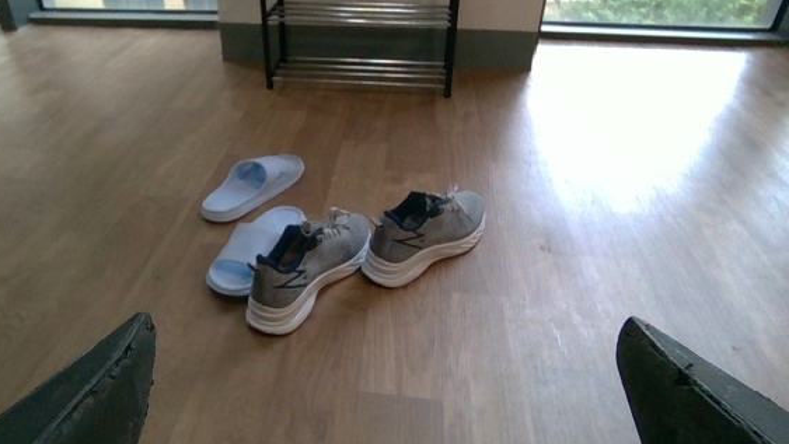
The shoe @ (314, 255) — how wide is it in reality?
[A] 9.1 centimetres
[B] 19.7 centimetres
[A]
nearer the camera? the shoe @ (314, 255) or the rack
[A] the shoe
[B] the rack
[A]
Actual length of the shoe @ (314, 255), please.
[A] 5.3 centimetres
[B] 23.6 centimetres
[C] 11.1 centimetres
[B]
How long would a straight line from the slipper @ (254, 179) to the rack @ (282, 14) be?
[A] 71.3 centimetres
[B] 34.4 centimetres
[A]
From the camera, how far is the slipper @ (254, 179)?
[A] 230.3 centimetres
[B] 106.7 centimetres
[B]
